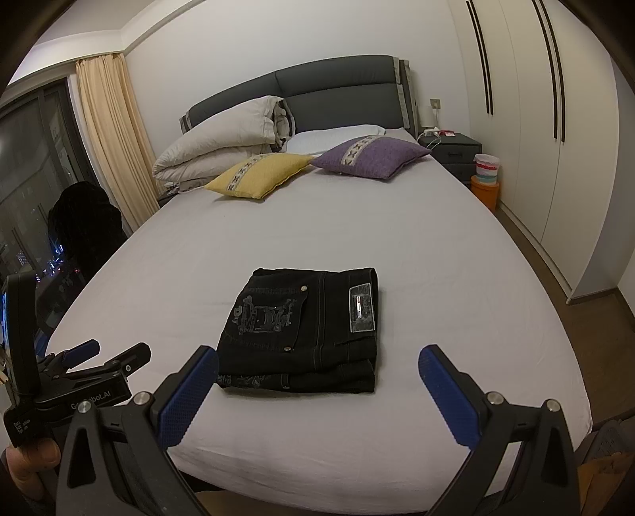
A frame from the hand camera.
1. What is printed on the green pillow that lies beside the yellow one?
The pillow beside the yellow one is purple rather than green, and it bears a patterned band.
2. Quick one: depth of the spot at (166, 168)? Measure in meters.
The camera is 1.629 m from the spot at (166, 168).
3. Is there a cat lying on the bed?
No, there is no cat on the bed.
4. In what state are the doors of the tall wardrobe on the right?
The wardrobe doors are shut.
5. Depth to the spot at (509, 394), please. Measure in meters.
Maybe 0.255 m.
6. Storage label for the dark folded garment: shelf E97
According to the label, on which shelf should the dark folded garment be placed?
The dark folded garment should be placed on shelf E97.
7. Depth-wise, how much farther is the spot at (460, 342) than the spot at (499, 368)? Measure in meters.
Just about 0.060 m.
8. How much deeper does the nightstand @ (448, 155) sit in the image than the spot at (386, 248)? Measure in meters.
I'd say 1.131 m.
